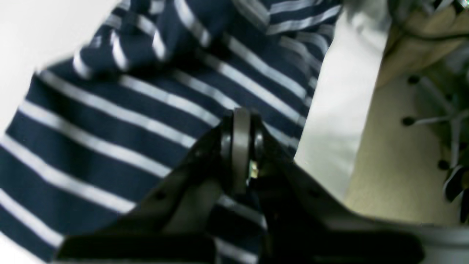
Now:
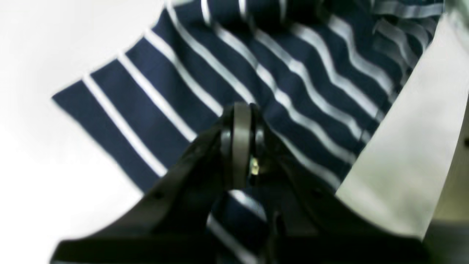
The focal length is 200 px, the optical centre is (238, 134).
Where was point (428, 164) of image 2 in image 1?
[339, 161]
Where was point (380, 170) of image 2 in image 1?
hidden
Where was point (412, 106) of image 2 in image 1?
[319, 106]
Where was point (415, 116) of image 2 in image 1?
[323, 116]
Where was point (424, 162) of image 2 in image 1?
[335, 160]
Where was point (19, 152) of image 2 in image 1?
out of view
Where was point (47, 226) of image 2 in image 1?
out of view
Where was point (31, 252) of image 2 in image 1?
out of view
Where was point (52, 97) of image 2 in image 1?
out of view
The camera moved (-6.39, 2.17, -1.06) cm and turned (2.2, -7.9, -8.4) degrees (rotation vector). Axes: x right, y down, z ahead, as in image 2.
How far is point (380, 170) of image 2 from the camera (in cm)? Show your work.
Same point in image 1: hidden, so can't triangulate
Depth ≈ 18.0 cm
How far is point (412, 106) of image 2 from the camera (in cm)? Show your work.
Same point in image 1: (319, 106)
Lens distortion: small
Without the rotation = (319, 106) rotated by (-2.2, 7.9, 8.4) degrees = (356, 127)
Disparity in x = 356 - 412 = -56 px
Pixels from centre = 356 - 238 = 118 px
Depth = (focal length * move right - pixels from centre * move ahead) / disparity = (200 * (-6.39) - 118 * (-1.06)) / (-56) = (-1278 - (-125.08)) / (-56) = -1152.92 / (-56) = 20.6 cm
